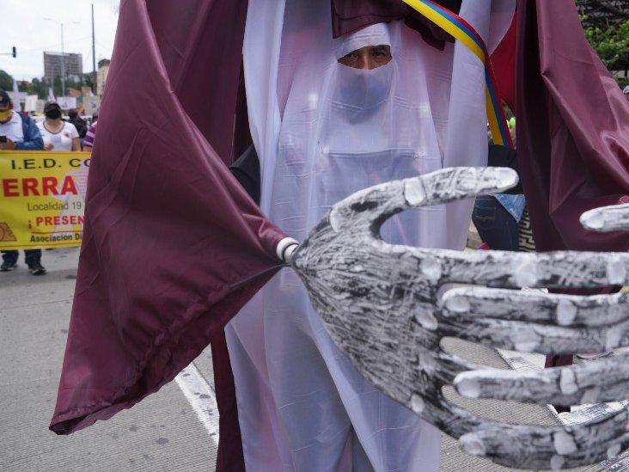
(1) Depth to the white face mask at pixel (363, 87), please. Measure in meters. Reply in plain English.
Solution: Estimated at 2.21 meters.
